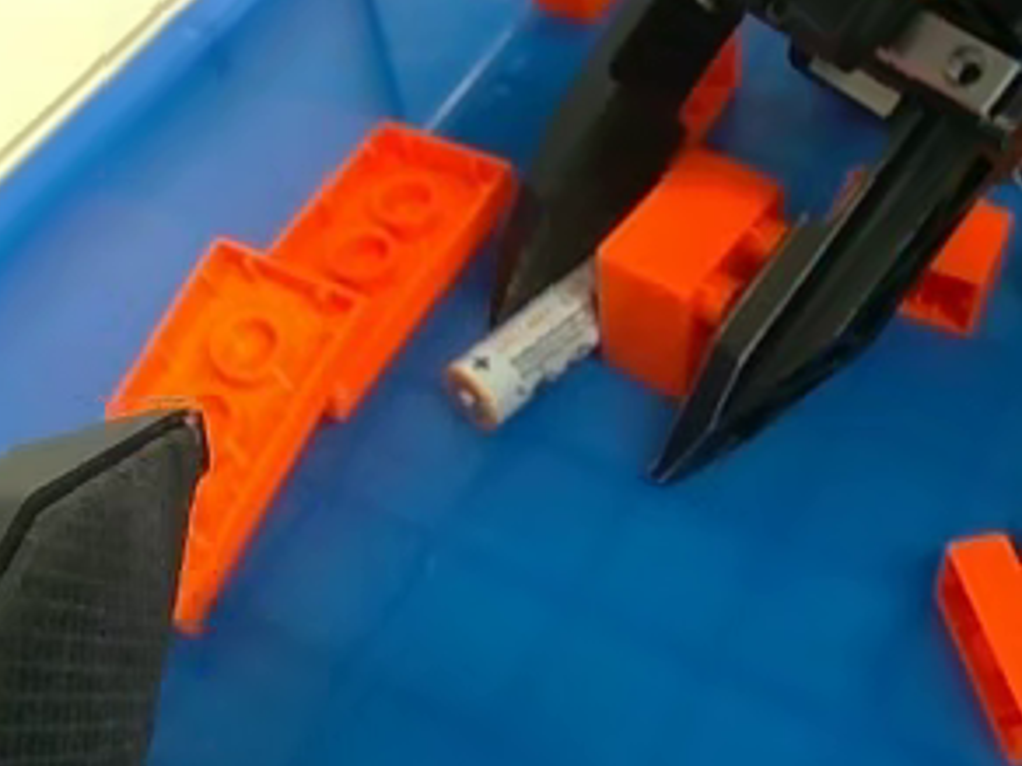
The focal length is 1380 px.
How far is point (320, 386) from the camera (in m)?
0.229
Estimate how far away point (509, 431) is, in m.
0.240
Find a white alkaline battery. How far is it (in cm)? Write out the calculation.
Location: (495, 379)
Edge pixels: (463, 404), (592, 302)
Size in pixels = √((592 - 463)² + (404 - 302)²) = 164 px
True size ≈ 2.9 cm
Distance from the camera = focal length × true size / size in pixels = 1380 × 2.9 / 164 = 24.4 cm
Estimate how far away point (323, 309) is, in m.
0.237
